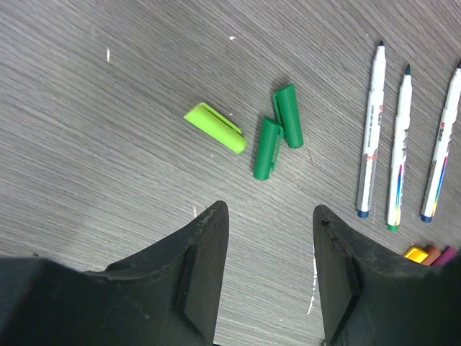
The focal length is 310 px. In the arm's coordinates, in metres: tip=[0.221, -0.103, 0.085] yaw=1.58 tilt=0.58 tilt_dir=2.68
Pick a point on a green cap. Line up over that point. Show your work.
Green cap: pixel (203, 115)
Where the gripper would land: (239, 164)
Gap right in the image ≈ -0.023 m
Gap up in the image ≈ 0.037 m
Image right, in the arm's axes = (cos(yaw), sin(yaw)) = (cos(1.58), sin(1.58)) = (-0.009, 1.000)
Image up, in the arm's axes = (-sin(yaw), cos(yaw)) = (-1.000, -0.009)
Move = gap right · image right + gap up · image up = -0.023 · (-0.009, 1.000) + 0.037 · (-1.000, -0.009) = (-0.037, -0.023) m
Goal = tip + move = (0.221, -0.103) + (-0.037, -0.023) = (0.184, -0.126) m
Length of the move = √((-0.037)² + (-0.023)²) = 0.044 m
Lined up before moving (within 0.02 m)? 0.044 ≥ 0.02, so no
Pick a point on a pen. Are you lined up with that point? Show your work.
Pen: pixel (449, 113)
Where the gripper would land: (239, 164)
Gap right in the image ≈ 0.161 m
Gap up in the image ≈ 0.031 m
Image right, in the arm's axes = (cos(yaw), sin(yaw)) = (cos(1.58), sin(1.58)) = (-0.009, 1.000)
Image up, in the arm's axes = (-sin(yaw), cos(yaw)) = (-1.000, -0.009)
Move = gap right · image right + gap up · image up = 0.161 · (-0.009, 1.000) + 0.031 · (-1.000, -0.009) = (-0.032, 0.161) m
Goal = tip + move = (0.221, -0.103) + (-0.032, 0.161) = (0.189, 0.058) m
Length of the move = √((-0.032)² + 0.161²) = 0.164 m
Lined up (within 0.02 m)? 0.164 ≥ 0.02, so no
